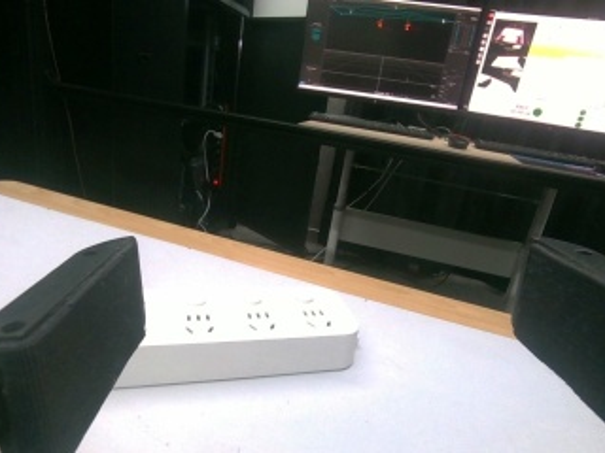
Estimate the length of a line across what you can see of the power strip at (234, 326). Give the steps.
Real size ≈ 6.0 cm
Endpoints: (232, 295), (238, 376)
Size in pixels = sqrt((238 - 232)^2 + (376 - 295)^2) = 81 px
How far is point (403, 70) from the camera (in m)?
1.608
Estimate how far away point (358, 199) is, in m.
2.159
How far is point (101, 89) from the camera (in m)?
1.440
